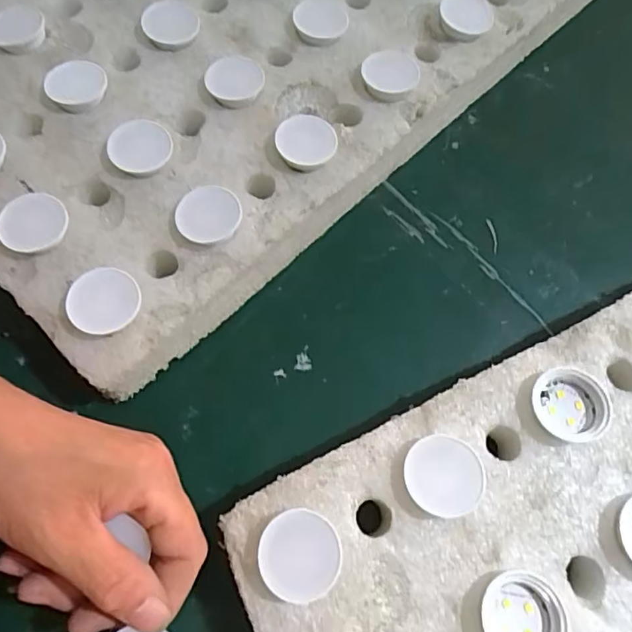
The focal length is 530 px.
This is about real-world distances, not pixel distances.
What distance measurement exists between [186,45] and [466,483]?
29.2 centimetres

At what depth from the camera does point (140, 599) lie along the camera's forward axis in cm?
20.9

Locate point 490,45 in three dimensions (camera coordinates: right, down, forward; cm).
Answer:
(11.2, -17.4, 33.2)

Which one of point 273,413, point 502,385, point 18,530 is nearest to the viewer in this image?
point 18,530

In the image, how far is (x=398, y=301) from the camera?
0.315 meters

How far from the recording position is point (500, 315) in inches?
12.13

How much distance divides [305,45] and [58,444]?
10.42 inches

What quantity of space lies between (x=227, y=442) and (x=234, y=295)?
0.079 m

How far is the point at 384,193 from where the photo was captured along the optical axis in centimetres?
33.8

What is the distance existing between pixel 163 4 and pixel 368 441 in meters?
0.296

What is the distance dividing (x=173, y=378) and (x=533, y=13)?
0.331 meters

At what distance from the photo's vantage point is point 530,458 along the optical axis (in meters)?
0.248

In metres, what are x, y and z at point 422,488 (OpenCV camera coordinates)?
(0.046, 0.075, 0.235)

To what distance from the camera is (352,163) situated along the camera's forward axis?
0.297 metres

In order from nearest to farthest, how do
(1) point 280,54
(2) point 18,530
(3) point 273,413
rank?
1. (2) point 18,530
2. (3) point 273,413
3. (1) point 280,54

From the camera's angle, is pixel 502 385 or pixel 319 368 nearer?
pixel 502 385

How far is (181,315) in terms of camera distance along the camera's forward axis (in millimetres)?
267

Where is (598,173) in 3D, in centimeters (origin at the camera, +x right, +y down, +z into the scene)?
(18.7, -9.5, 34.7)

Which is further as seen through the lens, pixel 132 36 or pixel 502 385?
pixel 132 36

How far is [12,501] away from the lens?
20.4 centimetres

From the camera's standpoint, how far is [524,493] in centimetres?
24.2

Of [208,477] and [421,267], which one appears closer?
[208,477]

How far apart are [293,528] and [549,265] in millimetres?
216
